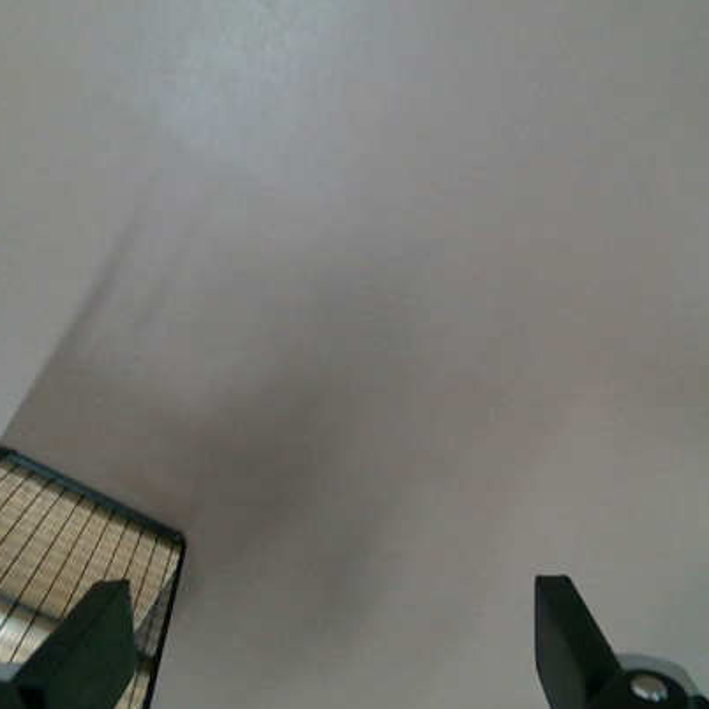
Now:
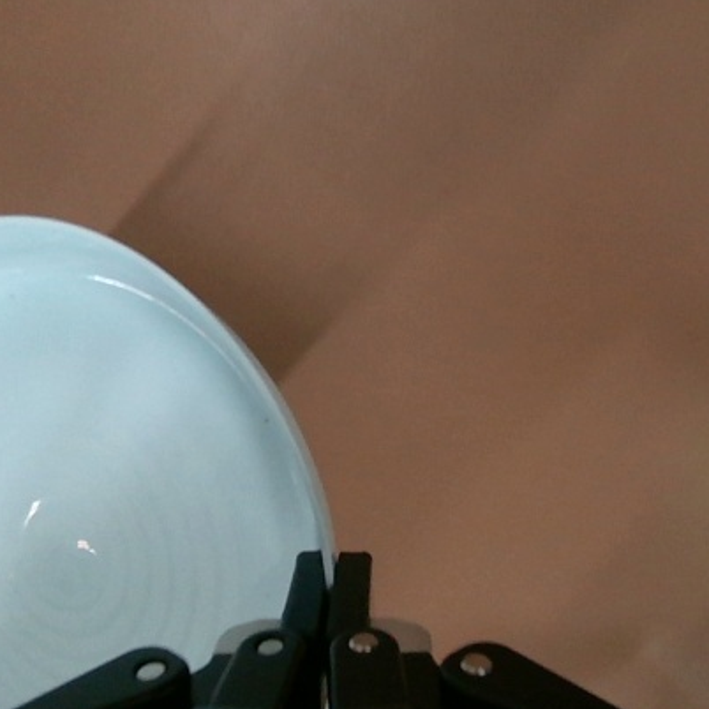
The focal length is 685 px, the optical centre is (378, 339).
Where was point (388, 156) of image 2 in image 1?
[307, 258]
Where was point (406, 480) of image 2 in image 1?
[382, 579]
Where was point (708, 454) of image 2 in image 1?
[702, 505]
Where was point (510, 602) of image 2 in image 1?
[515, 686]
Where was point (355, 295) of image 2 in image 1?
[296, 403]
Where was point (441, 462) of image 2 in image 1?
[417, 556]
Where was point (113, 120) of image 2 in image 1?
[18, 269]
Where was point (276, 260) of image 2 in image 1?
[208, 380]
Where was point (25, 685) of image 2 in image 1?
out of view
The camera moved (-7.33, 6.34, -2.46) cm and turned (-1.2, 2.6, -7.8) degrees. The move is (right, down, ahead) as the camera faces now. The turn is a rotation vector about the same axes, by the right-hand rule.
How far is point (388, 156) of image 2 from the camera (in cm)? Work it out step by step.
In image 1: (307, 258)
Lens distortion: small
Without the rotation = (307, 258) rotated by (1.2, -2.6, 7.8) degrees = (288, 232)
Parallax in x = 288 - 388 = -100 px
Pixels from centre = 288 - 378 = -90 px
Depth = (focal length * move right - pixels from centre * move ahead) / parallax = (685 * (-7.33) - (-90) * (-2.46)) / (-100) = (-5021.05 - 221.4) / (-100) = -5242.45 / (-100) = 52.4 cm
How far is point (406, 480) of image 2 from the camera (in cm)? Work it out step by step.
In image 1: (382, 579)
Lens distortion: small
Without the rotation = (382, 579) rotated by (1.2, -2.6, 7.8) degrees = (320, 560)
Parallax in x = 320 - 406 = -86 px
Pixels from centre = 320 - 378 = -58 px
Depth = (focal length * move right - pixels from centre * move ahead) / parallax = (685 * (-7.33) - (-58) * (-2.46)) / (-86) = (-5021.05 - 142.68) / (-86) = -5163.73 / (-86) = 60.0 cm
